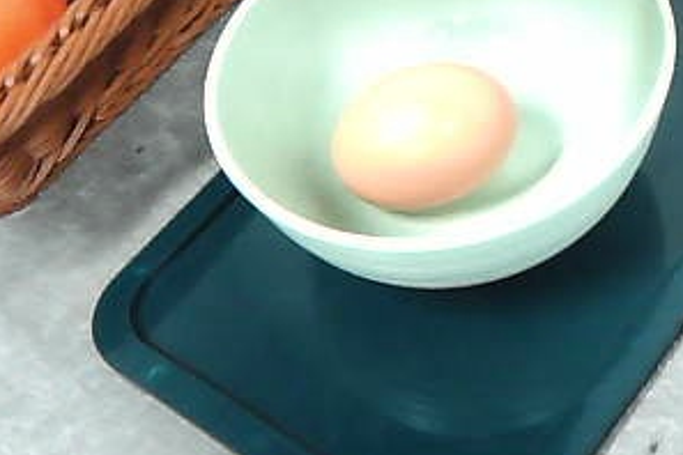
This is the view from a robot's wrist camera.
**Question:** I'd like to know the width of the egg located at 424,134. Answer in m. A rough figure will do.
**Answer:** About 0.06 m.

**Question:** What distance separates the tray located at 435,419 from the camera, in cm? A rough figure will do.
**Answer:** About 30 cm.

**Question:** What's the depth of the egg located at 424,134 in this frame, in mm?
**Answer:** About 304 mm.

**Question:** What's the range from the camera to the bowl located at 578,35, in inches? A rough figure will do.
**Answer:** About 13 in.

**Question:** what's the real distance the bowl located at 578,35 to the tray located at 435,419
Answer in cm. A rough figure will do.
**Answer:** About 13 cm.

